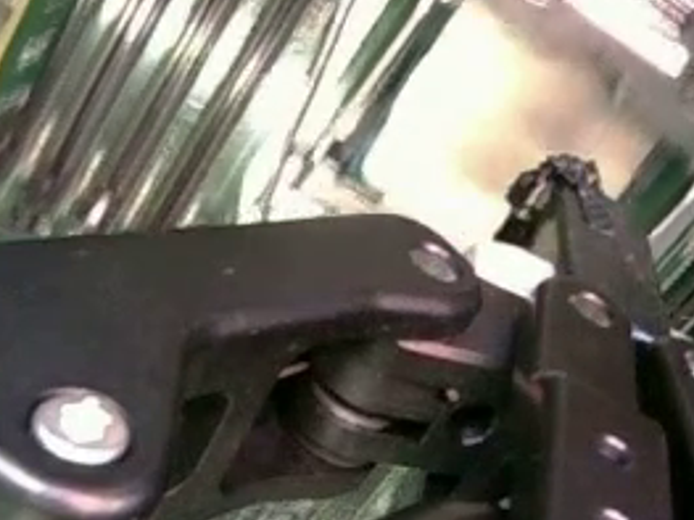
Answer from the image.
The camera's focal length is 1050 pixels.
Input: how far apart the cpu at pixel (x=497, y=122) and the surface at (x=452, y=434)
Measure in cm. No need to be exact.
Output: ~8 cm
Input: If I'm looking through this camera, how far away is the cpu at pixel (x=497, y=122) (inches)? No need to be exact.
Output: ~7 in
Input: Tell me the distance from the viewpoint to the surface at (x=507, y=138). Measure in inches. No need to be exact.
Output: ~7 in
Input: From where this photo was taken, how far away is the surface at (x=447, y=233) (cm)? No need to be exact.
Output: ~20 cm
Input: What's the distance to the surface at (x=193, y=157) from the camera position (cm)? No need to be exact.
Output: ~20 cm
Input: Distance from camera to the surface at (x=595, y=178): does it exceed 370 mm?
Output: no
